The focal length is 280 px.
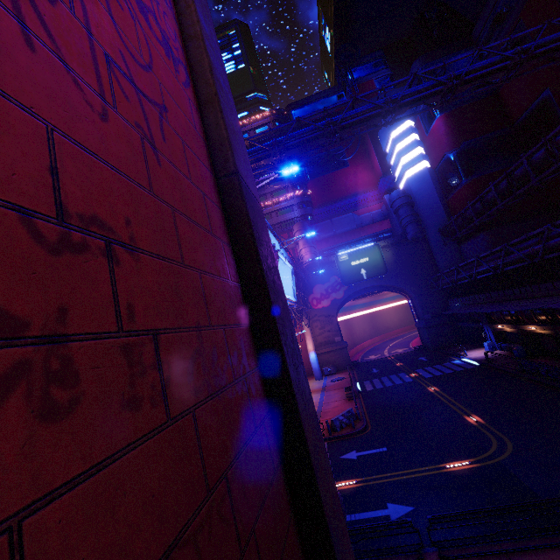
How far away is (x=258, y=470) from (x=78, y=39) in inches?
132

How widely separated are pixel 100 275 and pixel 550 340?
34.6 metres

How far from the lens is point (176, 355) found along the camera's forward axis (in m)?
1.75

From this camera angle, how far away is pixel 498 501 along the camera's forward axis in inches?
430

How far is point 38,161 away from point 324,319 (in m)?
47.3

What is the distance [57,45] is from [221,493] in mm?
2774

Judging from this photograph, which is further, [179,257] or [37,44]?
[179,257]

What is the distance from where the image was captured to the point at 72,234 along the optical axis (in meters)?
1.25

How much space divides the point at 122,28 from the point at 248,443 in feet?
11.9

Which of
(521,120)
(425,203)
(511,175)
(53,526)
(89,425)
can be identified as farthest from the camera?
(425,203)

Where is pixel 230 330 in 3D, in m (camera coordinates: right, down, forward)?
(-0.48, 0.49, 2.73)

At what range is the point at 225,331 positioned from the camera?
2.60 m

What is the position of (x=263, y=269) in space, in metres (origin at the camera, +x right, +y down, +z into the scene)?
(-0.20, -0.14, 3.52)

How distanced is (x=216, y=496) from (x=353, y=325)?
6737 centimetres

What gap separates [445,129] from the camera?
38.3 meters

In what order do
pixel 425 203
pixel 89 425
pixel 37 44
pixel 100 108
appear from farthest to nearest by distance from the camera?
1. pixel 425 203
2. pixel 100 108
3. pixel 37 44
4. pixel 89 425

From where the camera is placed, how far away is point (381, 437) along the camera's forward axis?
18953 millimetres

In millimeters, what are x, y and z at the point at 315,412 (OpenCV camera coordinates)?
(527, 1971, 4164)

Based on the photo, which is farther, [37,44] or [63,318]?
[37,44]

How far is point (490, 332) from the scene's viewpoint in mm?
33000

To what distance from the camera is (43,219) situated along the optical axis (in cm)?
114

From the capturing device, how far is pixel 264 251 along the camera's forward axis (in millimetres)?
3918

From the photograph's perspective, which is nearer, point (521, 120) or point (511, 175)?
point (511, 175)
